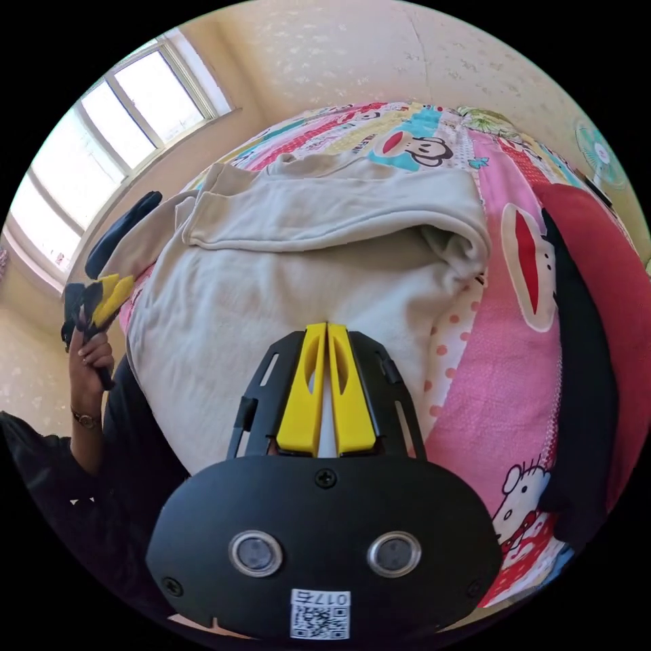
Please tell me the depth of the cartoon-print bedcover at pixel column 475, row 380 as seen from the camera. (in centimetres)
15.4
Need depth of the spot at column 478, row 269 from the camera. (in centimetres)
16.5
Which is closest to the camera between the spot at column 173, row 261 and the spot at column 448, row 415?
spot at column 448, row 415
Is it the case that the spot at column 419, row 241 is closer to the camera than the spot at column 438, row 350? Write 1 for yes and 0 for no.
0
